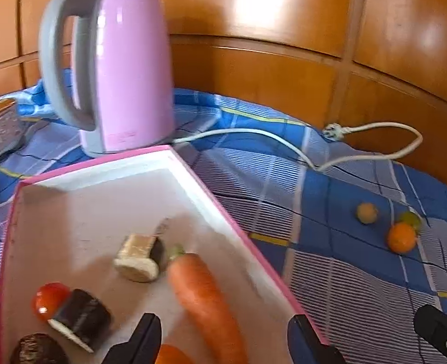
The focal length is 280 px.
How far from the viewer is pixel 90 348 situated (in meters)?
0.125

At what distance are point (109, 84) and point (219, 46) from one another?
25.1 cm

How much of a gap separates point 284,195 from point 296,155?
127mm

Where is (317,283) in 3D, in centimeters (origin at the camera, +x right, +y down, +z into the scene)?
(8.0, 8.3, 21.4)

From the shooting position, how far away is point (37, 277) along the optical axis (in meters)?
0.183

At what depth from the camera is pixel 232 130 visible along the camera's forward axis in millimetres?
447

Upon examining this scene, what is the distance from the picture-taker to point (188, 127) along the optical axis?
0.463 m

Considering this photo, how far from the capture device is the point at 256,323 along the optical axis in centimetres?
17.1

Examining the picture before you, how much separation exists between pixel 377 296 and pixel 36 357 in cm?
26.5

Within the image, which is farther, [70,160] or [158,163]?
[70,160]

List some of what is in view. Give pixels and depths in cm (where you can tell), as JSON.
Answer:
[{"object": "carrot", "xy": [212, 319], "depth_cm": 15.0}, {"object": "pink tray", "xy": [262, 256]}]

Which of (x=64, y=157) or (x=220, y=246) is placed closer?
(x=220, y=246)

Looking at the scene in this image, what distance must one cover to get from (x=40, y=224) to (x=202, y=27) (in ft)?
1.389

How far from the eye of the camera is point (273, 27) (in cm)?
43.7

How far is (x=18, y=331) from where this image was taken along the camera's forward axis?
135mm

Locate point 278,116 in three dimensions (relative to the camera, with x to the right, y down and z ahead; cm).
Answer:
(10.0, -12.3, 49.9)

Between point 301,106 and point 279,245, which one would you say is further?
point 301,106

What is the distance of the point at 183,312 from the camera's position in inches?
6.84
